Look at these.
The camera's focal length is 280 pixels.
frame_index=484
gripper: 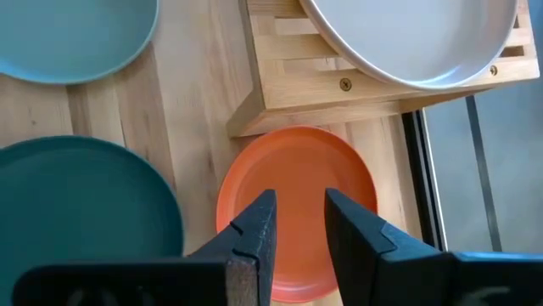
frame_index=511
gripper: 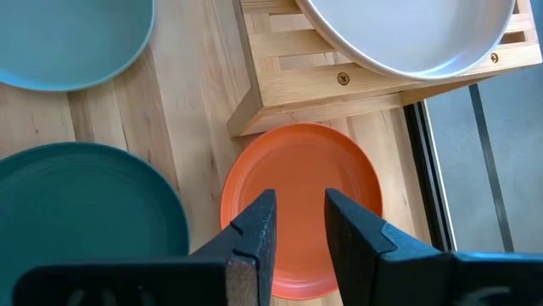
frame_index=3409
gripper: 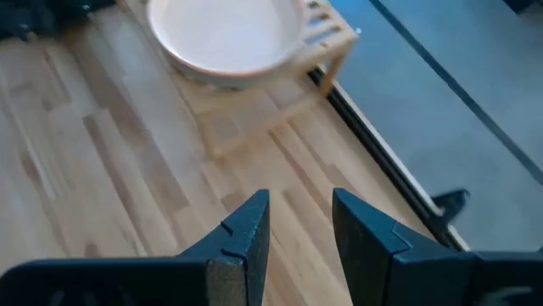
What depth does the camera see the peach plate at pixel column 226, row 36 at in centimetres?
34
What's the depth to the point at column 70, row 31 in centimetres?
53
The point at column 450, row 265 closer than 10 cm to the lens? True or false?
true
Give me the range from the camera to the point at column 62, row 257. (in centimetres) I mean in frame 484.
26
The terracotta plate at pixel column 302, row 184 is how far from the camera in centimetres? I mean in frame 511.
33
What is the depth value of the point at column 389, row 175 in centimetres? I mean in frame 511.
38
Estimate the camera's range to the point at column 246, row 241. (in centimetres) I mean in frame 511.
6
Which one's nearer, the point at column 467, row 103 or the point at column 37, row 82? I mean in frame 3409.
point at column 37, row 82
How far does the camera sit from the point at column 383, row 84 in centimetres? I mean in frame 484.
19
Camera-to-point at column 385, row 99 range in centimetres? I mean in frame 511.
38
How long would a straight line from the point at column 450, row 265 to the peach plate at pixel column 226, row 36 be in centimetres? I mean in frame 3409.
34
